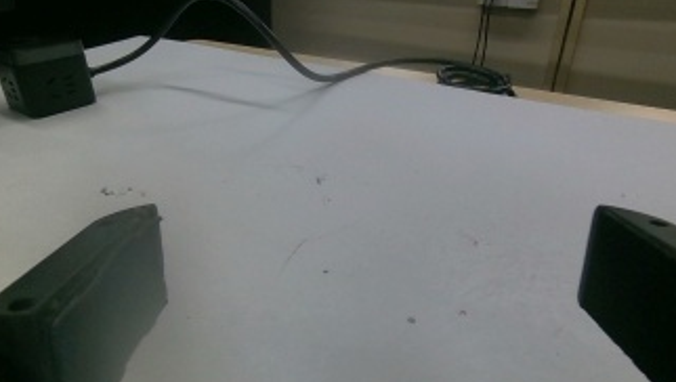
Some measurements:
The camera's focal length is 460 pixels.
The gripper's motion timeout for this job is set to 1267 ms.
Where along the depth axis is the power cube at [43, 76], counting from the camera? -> 37.1cm
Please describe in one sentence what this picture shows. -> The picture shows a pale, marked tabletop viewed between two dark gripper fingers, with a dark cube-shaped power outlet and its cord toward the back.
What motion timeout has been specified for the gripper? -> The specified motion timeout is 1267 ms.
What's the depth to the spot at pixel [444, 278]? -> 20.9cm
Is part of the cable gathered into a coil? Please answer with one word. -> Yes
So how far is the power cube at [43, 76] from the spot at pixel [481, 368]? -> 39.4cm
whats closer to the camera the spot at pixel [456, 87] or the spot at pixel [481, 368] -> the spot at pixel [481, 368]
